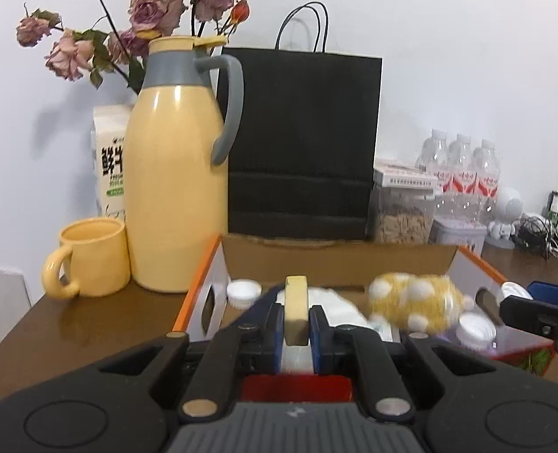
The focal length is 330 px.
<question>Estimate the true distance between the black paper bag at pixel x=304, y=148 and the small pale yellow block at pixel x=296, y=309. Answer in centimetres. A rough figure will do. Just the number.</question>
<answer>40</answer>
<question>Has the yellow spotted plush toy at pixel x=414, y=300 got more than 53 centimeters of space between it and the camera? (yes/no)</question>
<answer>no</answer>
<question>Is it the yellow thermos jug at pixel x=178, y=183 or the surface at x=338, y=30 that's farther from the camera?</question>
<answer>surface at x=338, y=30</answer>
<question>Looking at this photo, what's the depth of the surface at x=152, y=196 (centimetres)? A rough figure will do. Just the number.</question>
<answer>36</answer>
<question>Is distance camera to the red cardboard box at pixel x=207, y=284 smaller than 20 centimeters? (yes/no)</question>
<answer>no</answer>
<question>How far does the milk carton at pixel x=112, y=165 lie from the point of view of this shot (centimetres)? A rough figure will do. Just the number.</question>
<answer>43</answer>
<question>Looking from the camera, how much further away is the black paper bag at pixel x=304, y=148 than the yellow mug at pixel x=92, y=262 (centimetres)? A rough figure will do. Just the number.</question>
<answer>15</answer>
